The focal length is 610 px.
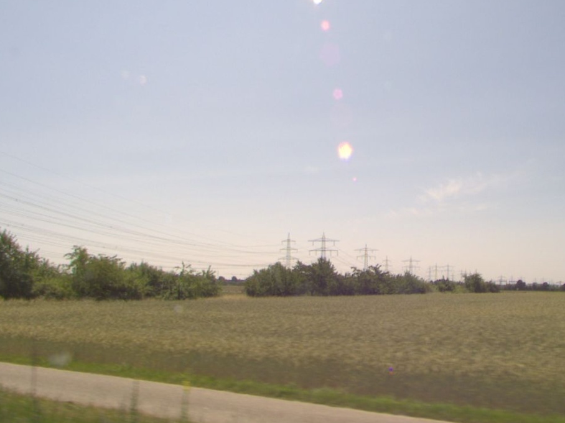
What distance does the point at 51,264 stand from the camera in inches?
2278

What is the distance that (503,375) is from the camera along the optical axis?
1139 centimetres

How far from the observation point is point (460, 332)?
19992mm

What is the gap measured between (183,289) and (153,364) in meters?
43.9

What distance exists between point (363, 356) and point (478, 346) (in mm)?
4407

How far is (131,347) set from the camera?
1945 centimetres

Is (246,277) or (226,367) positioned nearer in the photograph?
(226,367)

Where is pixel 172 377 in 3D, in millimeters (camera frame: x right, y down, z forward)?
(-2797, 4141, 15991)

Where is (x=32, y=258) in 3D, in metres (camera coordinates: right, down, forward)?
(-19.83, 3.71, 52.32)

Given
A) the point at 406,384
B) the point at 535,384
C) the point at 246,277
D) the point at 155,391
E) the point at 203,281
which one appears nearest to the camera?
the point at 535,384

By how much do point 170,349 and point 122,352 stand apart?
2698 mm

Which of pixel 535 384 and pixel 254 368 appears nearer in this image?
pixel 535 384

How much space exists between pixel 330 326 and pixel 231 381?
342 inches

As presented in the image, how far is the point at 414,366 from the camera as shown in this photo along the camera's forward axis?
12.8 m

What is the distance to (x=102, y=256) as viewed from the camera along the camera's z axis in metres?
55.3

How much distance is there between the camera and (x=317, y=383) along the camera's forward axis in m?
14.5

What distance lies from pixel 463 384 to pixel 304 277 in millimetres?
64390

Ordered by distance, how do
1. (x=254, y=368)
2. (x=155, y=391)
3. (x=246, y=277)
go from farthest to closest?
(x=246, y=277), (x=254, y=368), (x=155, y=391)

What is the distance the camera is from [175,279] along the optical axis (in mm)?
62826

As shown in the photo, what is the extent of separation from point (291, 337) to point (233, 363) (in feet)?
8.98

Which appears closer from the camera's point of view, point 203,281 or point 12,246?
point 12,246

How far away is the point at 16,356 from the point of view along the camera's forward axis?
68.9ft

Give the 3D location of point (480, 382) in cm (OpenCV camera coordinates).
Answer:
(388, 322, 1141)
